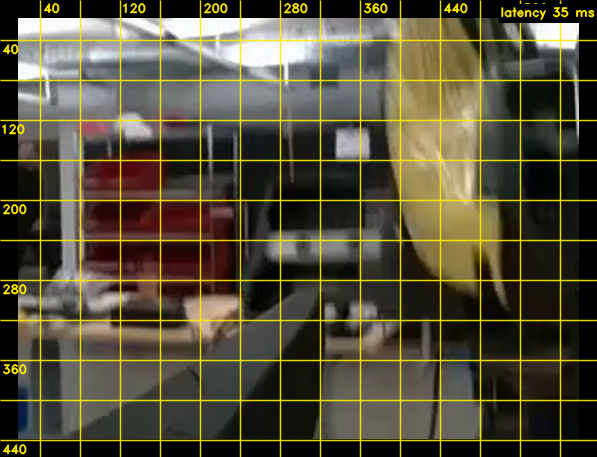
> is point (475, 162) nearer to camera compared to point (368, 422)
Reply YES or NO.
YES
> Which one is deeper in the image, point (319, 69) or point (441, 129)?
point (319, 69)
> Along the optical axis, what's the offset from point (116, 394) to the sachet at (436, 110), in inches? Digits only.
-143
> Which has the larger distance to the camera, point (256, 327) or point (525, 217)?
point (525, 217)
